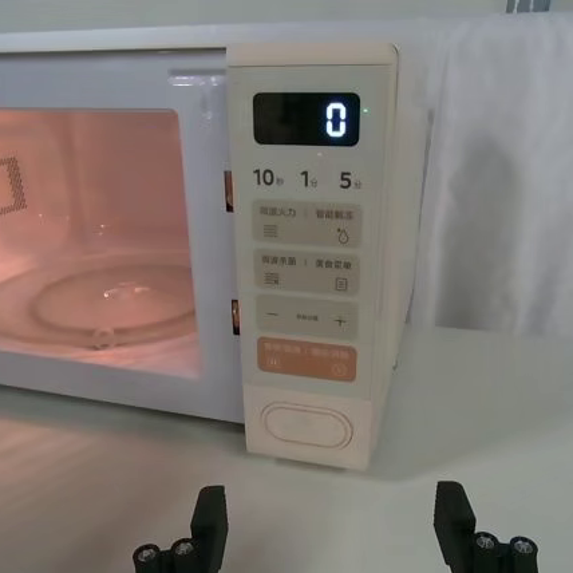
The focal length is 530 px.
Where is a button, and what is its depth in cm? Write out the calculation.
Location: (293, 422)
Opposite edges: (262, 419), (350, 432)
Apparent span = √((350 − 262)² + (432 − 419)²) = 89 px
Real span ≈ 5.6 cm
Depth = focal length × real span ÷ apparent span = 530 × 5.6 ÷ 89 = 33.3 cm
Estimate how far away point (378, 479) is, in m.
0.342
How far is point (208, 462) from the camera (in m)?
0.356
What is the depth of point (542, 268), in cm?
58.9
